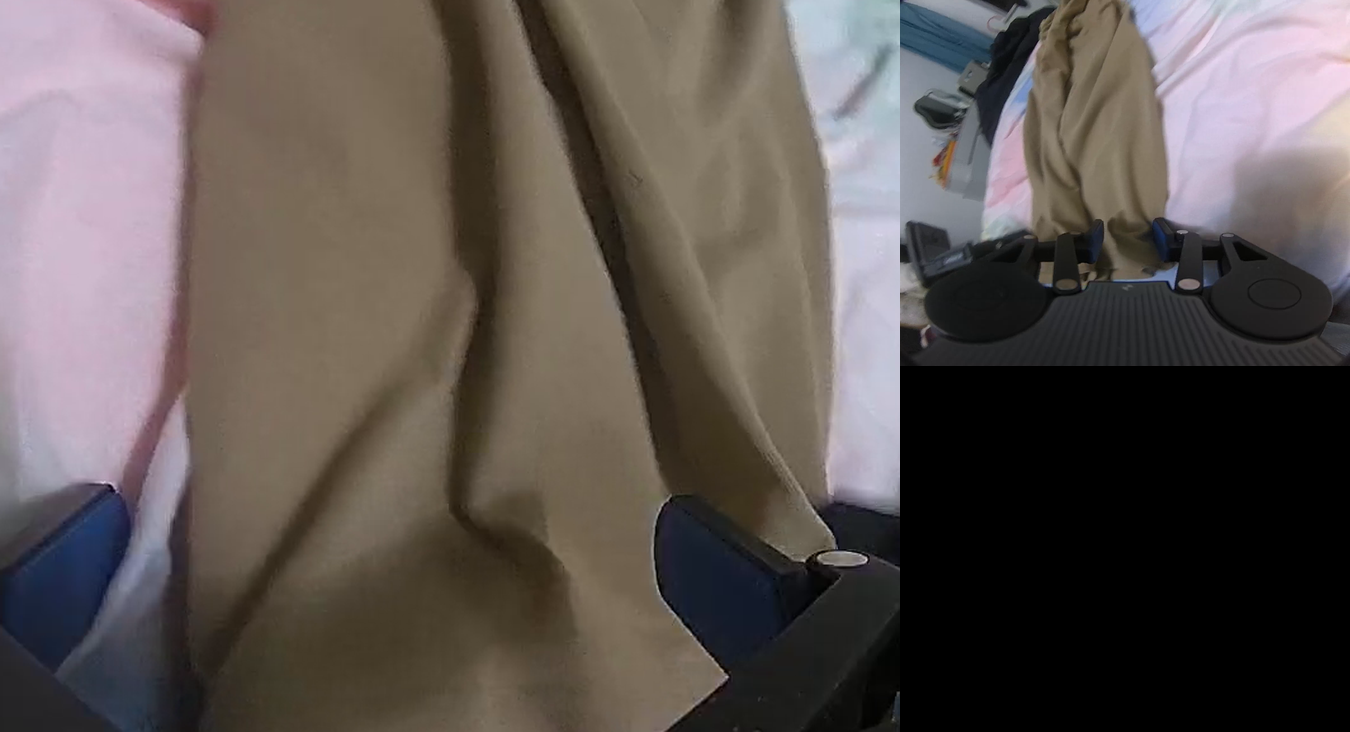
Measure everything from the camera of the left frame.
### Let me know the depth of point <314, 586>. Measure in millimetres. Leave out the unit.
168

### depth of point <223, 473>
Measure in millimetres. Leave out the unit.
166

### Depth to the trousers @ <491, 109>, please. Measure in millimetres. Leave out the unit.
204

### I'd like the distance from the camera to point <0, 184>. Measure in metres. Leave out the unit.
0.153

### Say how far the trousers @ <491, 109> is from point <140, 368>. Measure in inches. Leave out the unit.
3.8

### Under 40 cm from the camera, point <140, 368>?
yes

